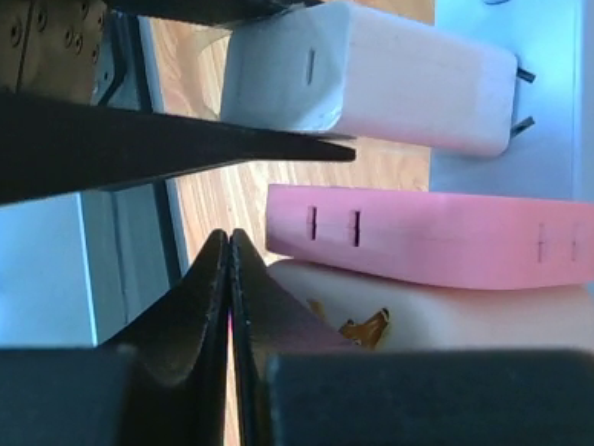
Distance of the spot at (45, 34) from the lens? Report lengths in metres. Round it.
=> about 0.13 metres
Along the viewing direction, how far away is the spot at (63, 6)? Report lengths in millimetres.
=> about 138 millimetres
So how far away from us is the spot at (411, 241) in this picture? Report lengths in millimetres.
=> about 111 millimetres
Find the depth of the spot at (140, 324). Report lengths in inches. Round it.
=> about 3 inches
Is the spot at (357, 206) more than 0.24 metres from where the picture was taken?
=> no
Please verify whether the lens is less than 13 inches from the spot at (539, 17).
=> yes
